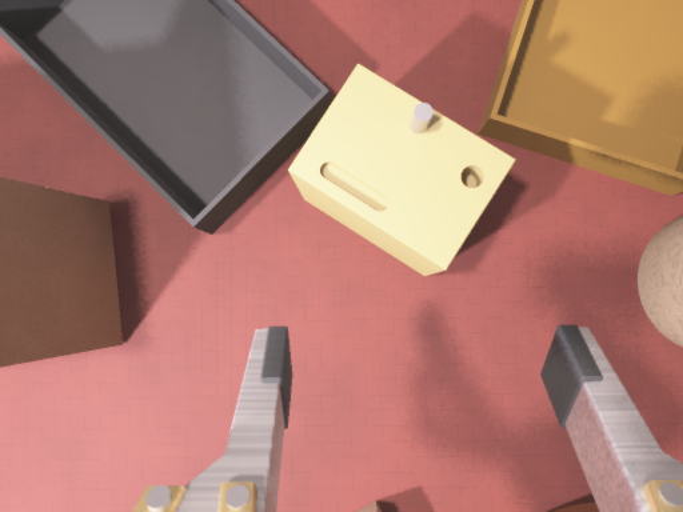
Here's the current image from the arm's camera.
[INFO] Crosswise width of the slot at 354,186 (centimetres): 0.8 centimeters
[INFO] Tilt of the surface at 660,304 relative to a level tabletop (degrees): 83°
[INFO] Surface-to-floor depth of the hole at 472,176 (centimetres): 1.5 centimeters
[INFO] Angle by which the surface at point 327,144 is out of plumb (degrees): 90°
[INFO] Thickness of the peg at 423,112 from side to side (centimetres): 0.8 centimeters
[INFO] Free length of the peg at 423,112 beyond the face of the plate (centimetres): 1.8 centimeters
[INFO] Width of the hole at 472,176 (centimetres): 1.1 centimeters
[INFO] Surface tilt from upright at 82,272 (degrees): 12°
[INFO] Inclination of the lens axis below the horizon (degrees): 85°
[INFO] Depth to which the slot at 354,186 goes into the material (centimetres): 0.4 centimeters
